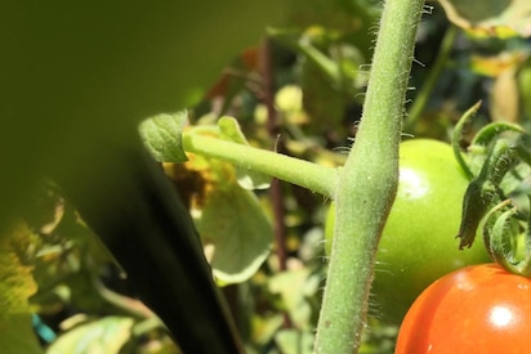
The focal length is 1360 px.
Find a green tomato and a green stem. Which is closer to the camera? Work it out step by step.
Green tomato: pixel (419, 228), depth ≈ 31.9 cm
Green stem: pixel (264, 162), depth ≈ 28.8 cm
Compare the depths: 28.8 < 31.9
Closer: green stem
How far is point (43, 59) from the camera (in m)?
0.146
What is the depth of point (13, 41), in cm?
14.5
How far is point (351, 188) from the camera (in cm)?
25.1
